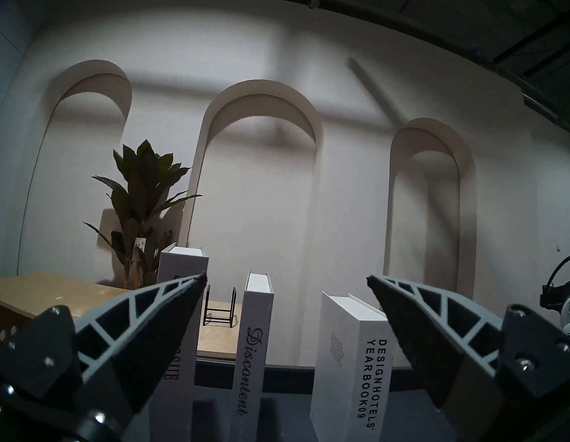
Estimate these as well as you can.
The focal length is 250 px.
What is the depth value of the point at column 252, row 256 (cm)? 165.7 cm.
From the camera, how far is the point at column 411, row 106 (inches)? 67.9 in.
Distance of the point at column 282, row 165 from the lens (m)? 1.736 m.
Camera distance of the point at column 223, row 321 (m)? 1.011 m.
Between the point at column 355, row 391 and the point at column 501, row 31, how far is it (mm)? 5383 mm.
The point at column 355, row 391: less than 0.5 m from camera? Yes.
